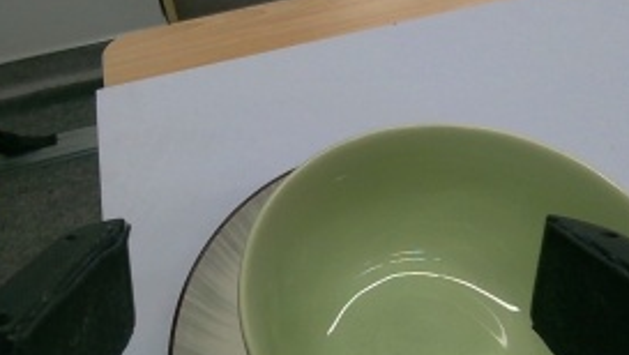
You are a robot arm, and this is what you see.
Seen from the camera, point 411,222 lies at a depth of eight inches.
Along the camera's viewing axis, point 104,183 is ten inches out.
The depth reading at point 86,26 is forty-nine inches.
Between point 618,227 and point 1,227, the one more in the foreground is point 618,227.
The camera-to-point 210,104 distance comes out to twelve inches.
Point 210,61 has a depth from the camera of fourteen inches.
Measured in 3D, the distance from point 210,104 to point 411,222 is six inches.
